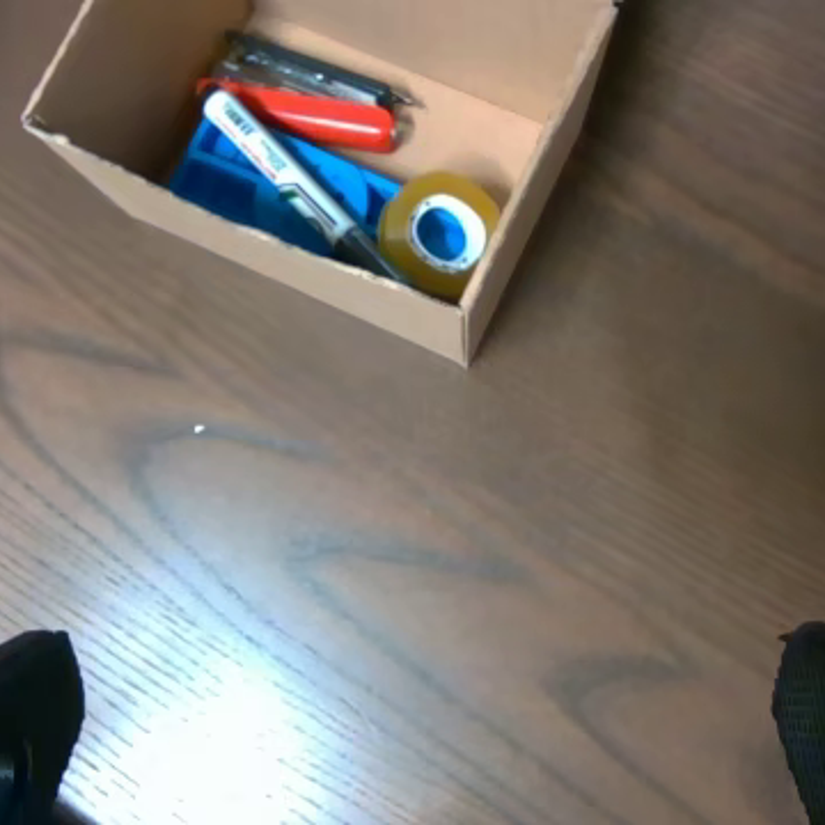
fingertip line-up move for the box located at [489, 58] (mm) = 30 to the right, 77 up
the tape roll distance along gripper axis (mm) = 271
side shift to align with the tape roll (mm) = 7 to the right
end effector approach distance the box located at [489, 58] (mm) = 308
